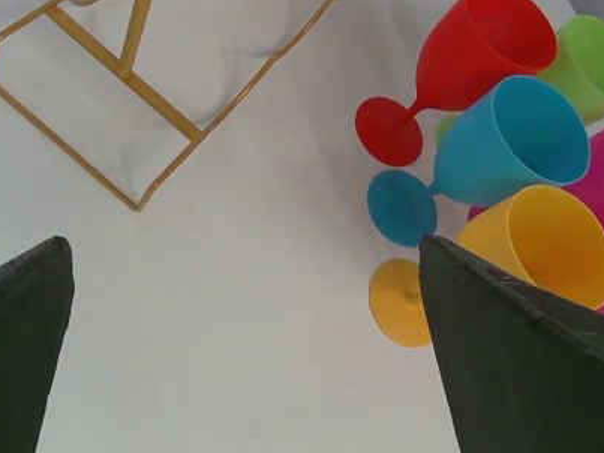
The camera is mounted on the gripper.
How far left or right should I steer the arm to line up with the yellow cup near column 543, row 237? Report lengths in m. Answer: right 0.203 meters
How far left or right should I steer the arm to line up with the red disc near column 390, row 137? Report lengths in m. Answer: right 0.135 meters
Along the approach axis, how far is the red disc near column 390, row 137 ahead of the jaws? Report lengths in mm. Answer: 307 millimeters
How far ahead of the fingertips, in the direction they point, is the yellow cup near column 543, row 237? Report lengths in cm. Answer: 14.3 centimeters
